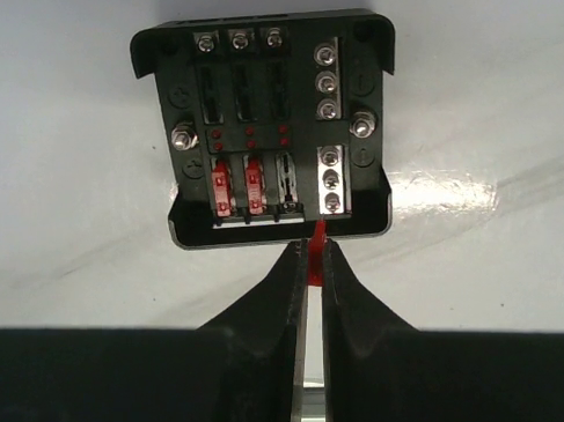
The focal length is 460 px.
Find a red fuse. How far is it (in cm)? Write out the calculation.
Location: (254, 177)
Endpoints: (253, 157), (255, 214)
Span in pixels = sqrt((255 - 253)^2 + (214 - 157)^2) = 57 px
Physical span ≈ 2.4 cm
Depth = focal length * physical span / span in pixels = 460 * 2.4 / 57 = 19.4 cm
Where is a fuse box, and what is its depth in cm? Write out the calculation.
Location: (272, 109)
Endpoints: (261, 17), (275, 240)
Span in pixels = sqrt((275 - 261)^2 + (240 - 17)^2) = 223 px
Physical span ≈ 8.9 cm
Depth = focal length * physical span / span in pixels = 460 * 8.9 / 223 = 18.4 cm
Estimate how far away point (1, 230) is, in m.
0.220
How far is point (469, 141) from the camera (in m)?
0.207
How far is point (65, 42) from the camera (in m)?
0.183
